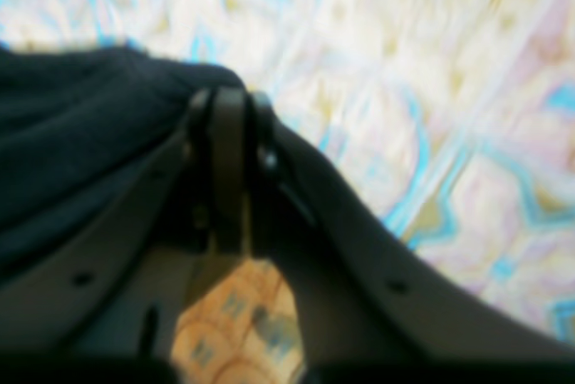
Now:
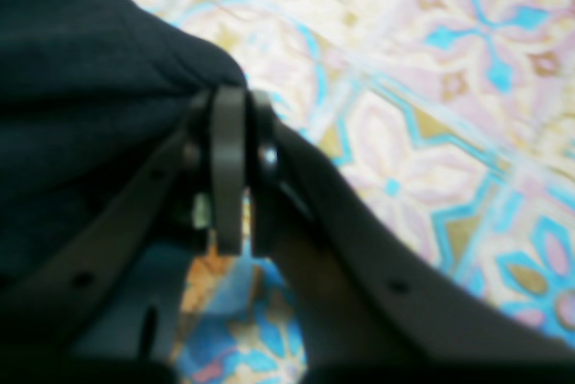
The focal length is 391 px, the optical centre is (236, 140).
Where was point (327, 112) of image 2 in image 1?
[428, 182]
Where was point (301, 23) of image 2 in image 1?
[402, 82]
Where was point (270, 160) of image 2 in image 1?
on the gripper
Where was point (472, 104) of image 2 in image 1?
out of view
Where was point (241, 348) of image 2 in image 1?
out of view
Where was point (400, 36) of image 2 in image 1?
[515, 94]
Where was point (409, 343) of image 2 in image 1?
on the gripper
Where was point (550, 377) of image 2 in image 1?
on the gripper
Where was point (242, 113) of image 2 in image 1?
on the gripper
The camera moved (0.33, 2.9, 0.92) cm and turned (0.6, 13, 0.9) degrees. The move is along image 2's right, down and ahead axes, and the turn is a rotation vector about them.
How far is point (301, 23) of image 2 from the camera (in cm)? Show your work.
In image 1: (402, 82)
Lens distortion: small
Without the rotation = (402, 82) rotated by (-0.6, -13, -0.9) degrees = (304, 88)
Parallax in y = 88 - 23 = 65 px
Pixels from centre = 88 - 140 = -52 px
Depth = (focal length * move down - pixels from centre * move ahead) / parallax = (391 * 2.9 - (-52) * 0.92) / 65 = (1133.9 - (-47.84)) / 65 = 1181.74 / 65 = 18.2 cm
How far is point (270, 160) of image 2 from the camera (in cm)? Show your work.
In image 1: it moves with the camera, so can't triangulate
Depth ~ 9.2 cm
